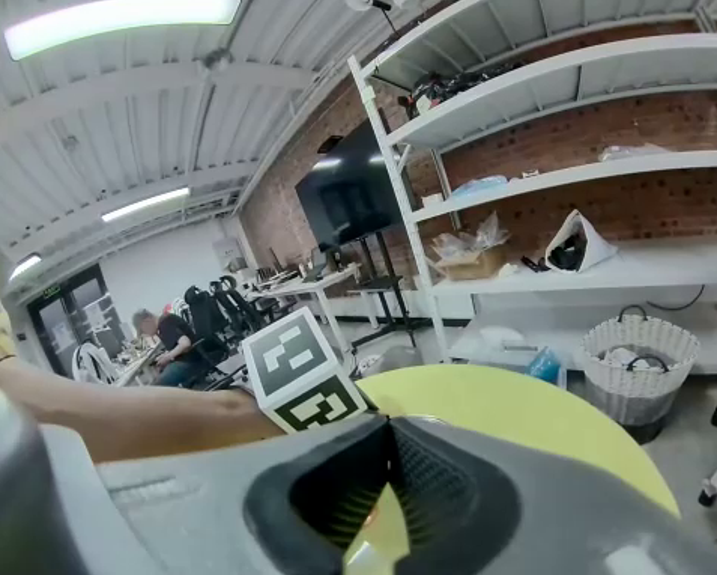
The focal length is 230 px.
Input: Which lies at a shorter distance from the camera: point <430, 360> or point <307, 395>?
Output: Point <307, 395>
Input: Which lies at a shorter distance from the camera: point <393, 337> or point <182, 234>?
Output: Point <393, 337>
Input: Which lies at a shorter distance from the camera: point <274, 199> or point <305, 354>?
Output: Point <305, 354>
